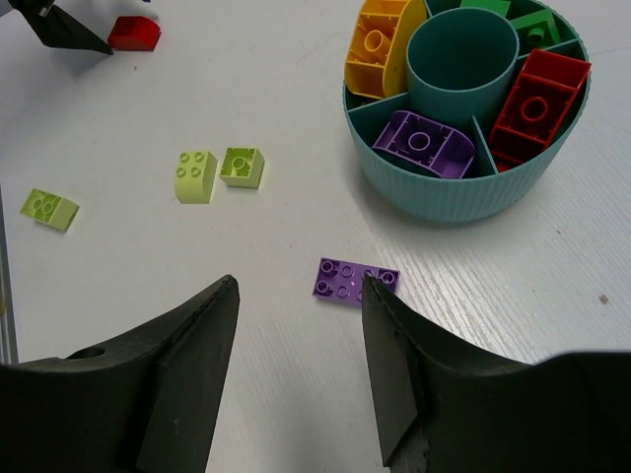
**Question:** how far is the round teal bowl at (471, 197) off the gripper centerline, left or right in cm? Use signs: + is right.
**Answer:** +10.3

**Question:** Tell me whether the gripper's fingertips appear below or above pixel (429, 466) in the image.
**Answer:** above

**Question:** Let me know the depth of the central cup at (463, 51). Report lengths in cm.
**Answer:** 25.0

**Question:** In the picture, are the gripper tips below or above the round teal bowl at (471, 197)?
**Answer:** below

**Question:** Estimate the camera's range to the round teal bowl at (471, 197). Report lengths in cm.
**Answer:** 24.0

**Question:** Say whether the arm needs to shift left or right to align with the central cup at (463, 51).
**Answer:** right

